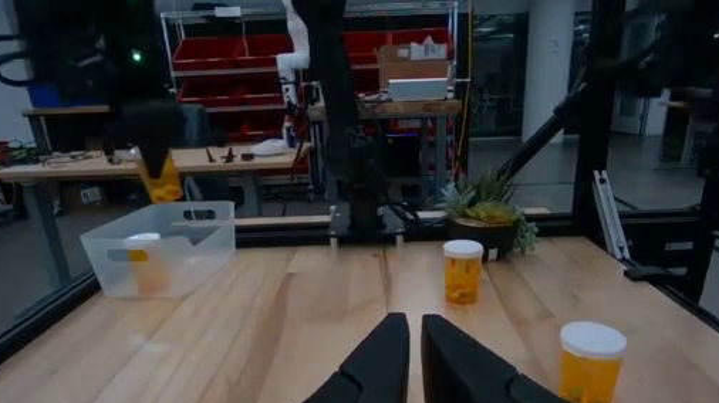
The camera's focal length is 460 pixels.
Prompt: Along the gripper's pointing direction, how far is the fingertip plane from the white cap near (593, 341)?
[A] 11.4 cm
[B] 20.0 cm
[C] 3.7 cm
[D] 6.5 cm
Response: [B]

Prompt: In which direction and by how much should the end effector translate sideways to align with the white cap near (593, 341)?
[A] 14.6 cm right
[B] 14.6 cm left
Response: [A]

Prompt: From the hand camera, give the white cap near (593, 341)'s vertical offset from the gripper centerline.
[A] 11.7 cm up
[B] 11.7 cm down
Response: [B]

